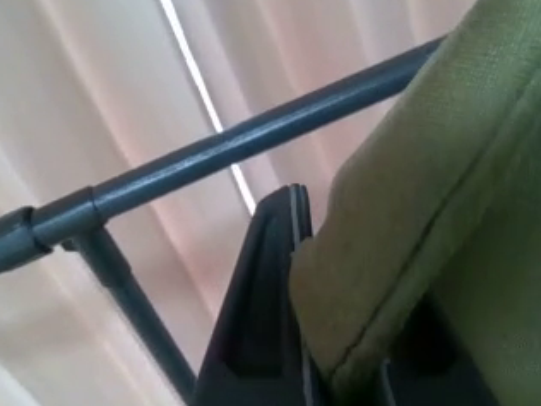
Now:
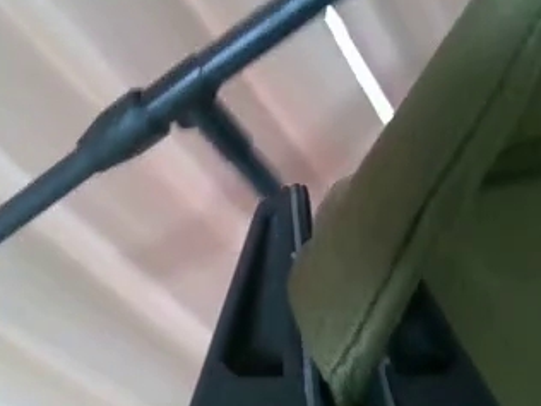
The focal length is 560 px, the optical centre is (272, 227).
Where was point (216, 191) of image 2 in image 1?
[88, 282]
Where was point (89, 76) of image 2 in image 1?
out of view
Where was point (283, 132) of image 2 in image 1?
[164, 236]
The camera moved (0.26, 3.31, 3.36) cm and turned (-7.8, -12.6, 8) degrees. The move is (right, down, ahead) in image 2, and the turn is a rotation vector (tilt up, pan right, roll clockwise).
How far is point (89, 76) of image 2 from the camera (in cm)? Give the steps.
Same point in image 1: out of view, so can't triangulate
Depth by eye ~ 52.2 cm
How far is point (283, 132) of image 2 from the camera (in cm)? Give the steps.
Same point in image 1: (164, 236)
Lens distortion: small
With the camera's turn undone = (164, 236) rotated by (7.8, 12.6, -8) degrees = (285, 166)
Parallax in y = 166 - 132 = 34 px
Pixels from centre = 166 - 227 = -61 px
Depth = (focal length * move down - pixels from centre * move ahead) / parallax = (560 * 3.31 - (-61) * 3.36) / 34 = (1853.6 - (-204.96)) / 34 = 2058.56 / 34 = 60.5 cm
